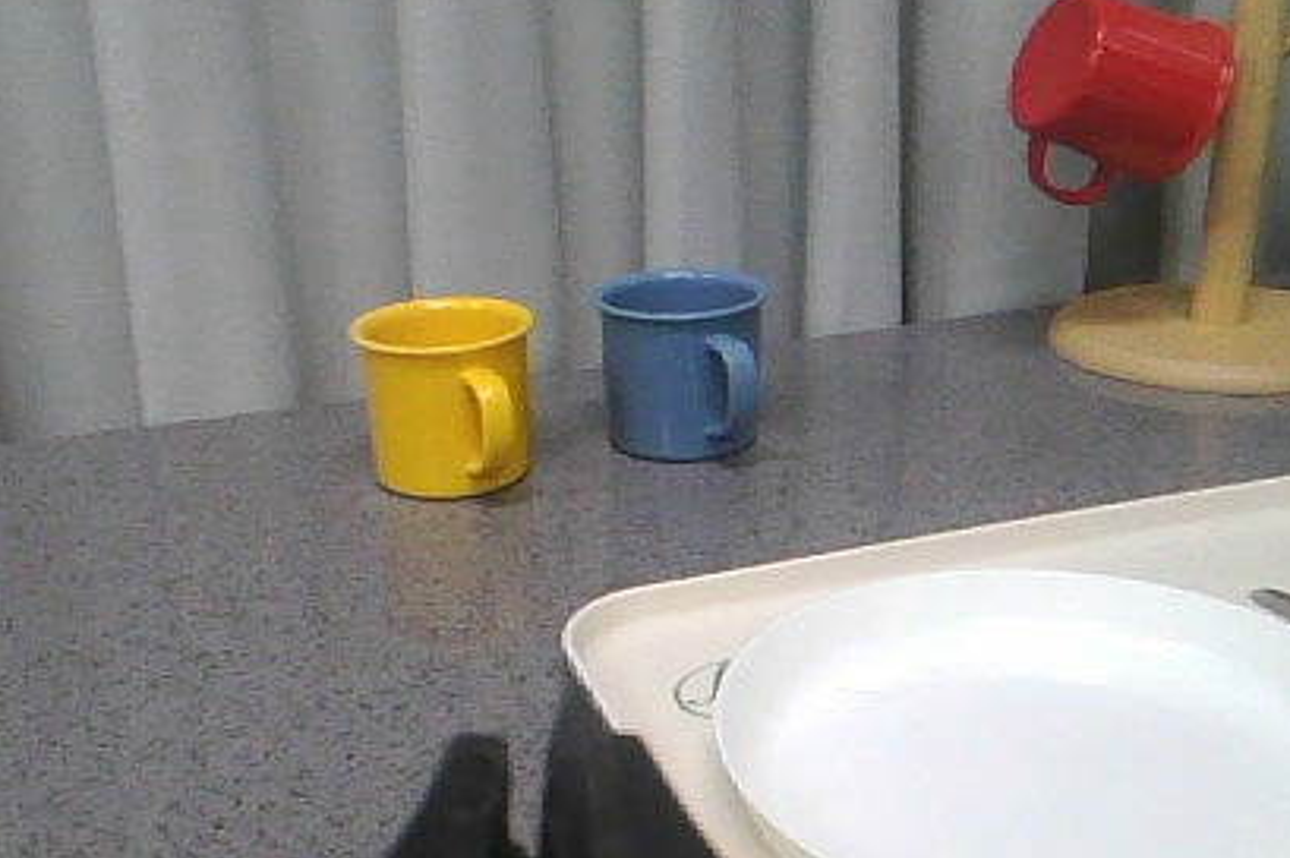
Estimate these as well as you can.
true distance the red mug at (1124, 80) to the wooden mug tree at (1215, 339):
0.15 m.
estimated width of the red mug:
0.09 m.
